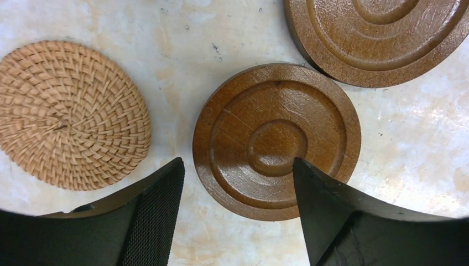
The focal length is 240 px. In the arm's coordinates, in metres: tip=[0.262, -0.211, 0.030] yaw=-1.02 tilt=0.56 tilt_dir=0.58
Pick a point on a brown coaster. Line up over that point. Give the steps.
Brown coaster: at (277, 116)
Where the gripper would land: (238, 158)
Offset right in the image ≈ 0.024 m
Offset up in the image ≈ 0.028 m
Image right, in the arm's axes = (cos(yaw), sin(yaw)) = (cos(-1.02), sin(-1.02)) = (0.523, -0.852)
Image up, in the arm's axes = (-sin(yaw), cos(yaw)) = (0.852, 0.523)
Move = offset right × image right + offset up × image up = 0.024 × (0.523, -0.852) + 0.028 × (0.852, 0.523) = (0.036, -0.006) m
New position = tip + move = (0.262, -0.211) + (0.036, -0.006) = (0.298, -0.217) m
Length of the move = √(0.036² + (-0.006)²) = 0.036 m
Lined up to begin with (within 0.02 m)? 0.036 ≥ 0.02, so no
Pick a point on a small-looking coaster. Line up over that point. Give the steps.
Small-looking coaster: at (75, 119)
Where the gripper would land: (238, 158)
Offset right in the image ≈ -0.104 m
Offset up in the image ≈ 0.026 m
Image right, in the arm's axes = (cos(yaw), sin(yaw)) = (cos(-1.02), sin(-1.02)) = (0.523, -0.852)
Image up, in the arm's axes = (-sin(yaw), cos(yaw)) = (0.852, 0.523)
Move = offset right × image right + offset up × image up = -0.104 × (0.523, -0.852) + 0.026 × (0.852, 0.523) = (-0.032, 0.102) m
New position = tip + move = (0.262, -0.211) + (-0.032, 0.102) = (0.230, -0.109) m
Length of the move = √((-0.032)² + 0.102²) = 0.107 m
Lined up to begin with (within 0.02 m)? 0.107 ≥ 0.02, so no
